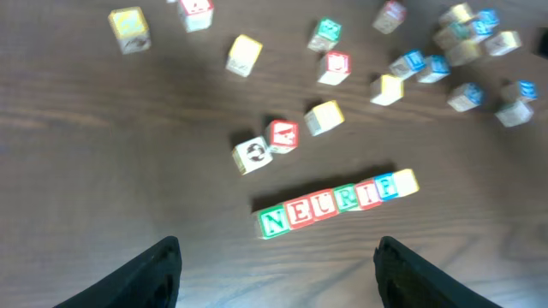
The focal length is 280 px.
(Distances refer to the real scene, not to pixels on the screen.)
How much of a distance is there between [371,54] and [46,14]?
0.415 m

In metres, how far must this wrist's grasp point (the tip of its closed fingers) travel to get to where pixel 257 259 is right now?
0.227

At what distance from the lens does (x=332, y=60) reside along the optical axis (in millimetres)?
363

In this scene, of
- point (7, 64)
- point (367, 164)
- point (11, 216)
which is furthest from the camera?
point (367, 164)

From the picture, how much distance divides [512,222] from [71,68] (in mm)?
642

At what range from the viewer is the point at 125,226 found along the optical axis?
0.904 ft

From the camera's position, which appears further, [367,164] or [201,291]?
[367,164]

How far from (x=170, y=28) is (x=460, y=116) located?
45.7 centimetres

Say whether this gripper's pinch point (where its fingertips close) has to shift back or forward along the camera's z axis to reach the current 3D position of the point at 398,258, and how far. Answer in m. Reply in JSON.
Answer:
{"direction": "back", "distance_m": 0.017}

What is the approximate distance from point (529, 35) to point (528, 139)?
24.5 centimetres

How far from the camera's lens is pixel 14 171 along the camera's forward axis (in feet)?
0.847

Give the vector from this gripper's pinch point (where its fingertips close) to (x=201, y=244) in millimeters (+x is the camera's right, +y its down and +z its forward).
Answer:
(-78, 61, 198)

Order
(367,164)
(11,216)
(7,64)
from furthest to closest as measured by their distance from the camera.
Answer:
(367,164)
(7,64)
(11,216)

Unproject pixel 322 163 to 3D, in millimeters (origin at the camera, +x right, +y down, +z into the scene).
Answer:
(59, 12, 358)

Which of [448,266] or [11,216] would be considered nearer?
[11,216]

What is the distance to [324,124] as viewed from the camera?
1.107ft

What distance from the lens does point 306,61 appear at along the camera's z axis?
0.387 metres

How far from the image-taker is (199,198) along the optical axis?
0.993 feet

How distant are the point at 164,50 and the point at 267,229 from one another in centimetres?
24.0

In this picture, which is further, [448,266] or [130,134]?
[448,266]

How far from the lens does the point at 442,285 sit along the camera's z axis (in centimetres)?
6.4

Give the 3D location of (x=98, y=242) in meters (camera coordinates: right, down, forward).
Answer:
(-0.171, 0.085, 0.265)

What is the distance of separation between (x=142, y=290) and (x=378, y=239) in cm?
33.7

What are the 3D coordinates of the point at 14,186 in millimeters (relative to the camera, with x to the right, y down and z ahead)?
(-243, 29, 255)

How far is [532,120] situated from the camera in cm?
51.0

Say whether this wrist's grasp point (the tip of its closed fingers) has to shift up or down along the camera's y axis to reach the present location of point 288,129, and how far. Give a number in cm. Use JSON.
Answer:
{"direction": "up", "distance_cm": 6.2}

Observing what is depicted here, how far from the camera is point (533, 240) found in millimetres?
441
